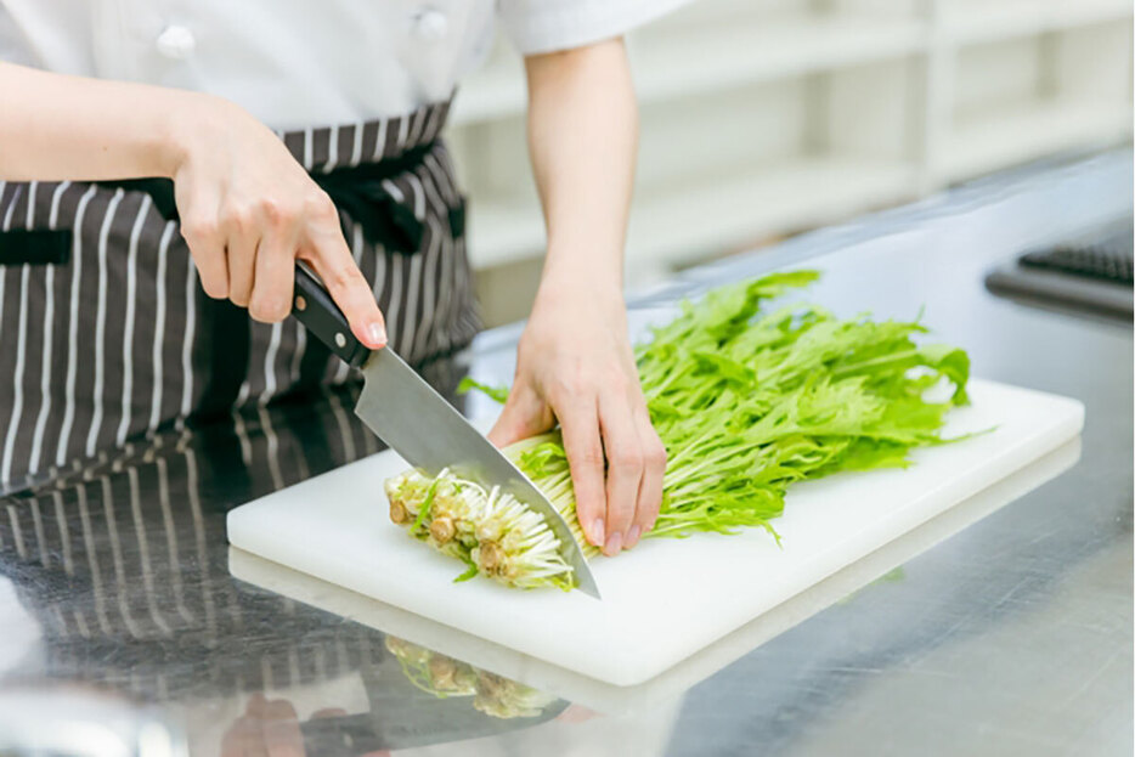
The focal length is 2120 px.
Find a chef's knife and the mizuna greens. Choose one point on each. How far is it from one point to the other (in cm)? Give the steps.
Chef's knife: at (423, 418), depth ≈ 124.6 cm
Mizuna greens: at (717, 427), depth ≈ 130.3 cm
Offset in the image plane ≈ 17.7 cm
Depth offset = 130.3 − 124.6 = 5.7 cm
Total distance = √(offset in the image plane² + depth offset²) = √(17.7² + 5.7²) = 18.6 cm
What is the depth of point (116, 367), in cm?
145.2
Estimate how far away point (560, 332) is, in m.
1.323
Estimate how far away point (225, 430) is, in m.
1.458
